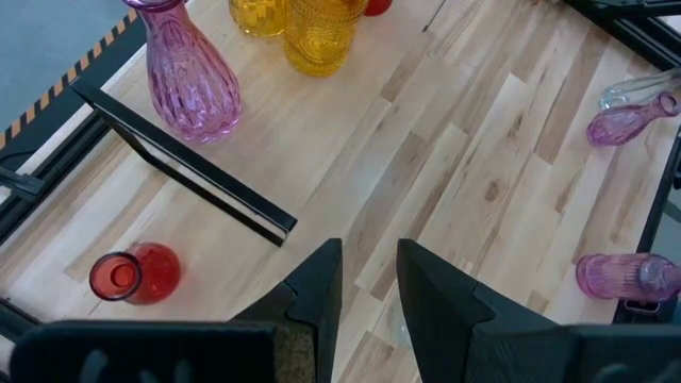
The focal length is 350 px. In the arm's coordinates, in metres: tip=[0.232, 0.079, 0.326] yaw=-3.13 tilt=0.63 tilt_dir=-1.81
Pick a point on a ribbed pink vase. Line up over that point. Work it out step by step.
Ribbed pink vase: pixel (193, 79)
Where the gripper would land: (305, 277)
Gap right in the image ~ -0.094 m
Gap up in the image ~ 0.127 m
Image right, in the arm's axes = (cos(yaw), sin(yaw)) = (cos(-3.13), sin(-3.13)) = (-1.000, -0.012)
Image up, in the arm's axes = (-sin(yaw), cos(yaw)) = (0.012, -1.000)
Move = gap right * image right + gap up * image up = -0.094 * (-1.000, -0.012) + 0.127 * (0.012, -1.000) = (0.096, -0.126) m
Target = tip + move = (0.232, 0.079) + (0.096, -0.126) = (0.328, -0.047) m
Distance to move = sqrt(0.096**2 + (-0.126)**2) = 0.158 m
Lined up before moving (within 0.02 m)? 0.158 >= 0.02, so no
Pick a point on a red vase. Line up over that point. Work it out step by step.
Red vase: pixel (133, 275)
Where the gripper would land: (305, 277)
Gap right in the image ~ -0.164 m
Gap up in the image ~ 0.000 m
Image right, in the arm's axes = (cos(yaw), sin(yaw)) = (cos(-3.13), sin(-3.13)) = (-1.000, -0.012)
Image up, in the arm's axes = (-sin(yaw), cos(yaw)) = (0.012, -1.000)
Move = gap right * image right + gap up * image up = -0.164 * (-1.000, -0.012) + 0.000 * (0.012, -1.000) = (0.164, 0.002) m
Target = tip + move = (0.232, 0.079) + (0.164, 0.002) = (0.396, 0.081) m
Distance to move = sqrt(0.164**2 + 0.002**2) = 0.164 m
Lined up before moving (within 0.02 m)? 0.164 >= 0.02, so no
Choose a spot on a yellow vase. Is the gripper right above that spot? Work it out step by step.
Yellow vase: pixel (322, 20)
Where the gripper would land: (305, 277)
Gap right in the image ~ -0.006 m, ignoring height (the point only appears right of the landing spot because of the viewpoint)
Gap up in the image ~ 0.182 m
Image right, in the arm's axes = (cos(yaw), sin(yaw)) = (cos(-3.13), sin(-3.13)) = (-1.000, -0.012)
Image up, in the arm's axes = (-sin(yaw), cos(yaw)) = (0.012, -1.000)
Move = gap right * image right + gap up * image up = -0.006 * (-1.000, -0.012) + 0.182 * (0.012, -1.000) = (0.008, -0.182) m
Target = tip + move = (0.232, 0.079) + (0.008, -0.182) = (0.240, -0.103) m
Distance to move = sqrt(0.008**2 + (-0.182)**2) = 0.182 m
Lined up (within 0.02 m)? 0.182 >= 0.02, so no
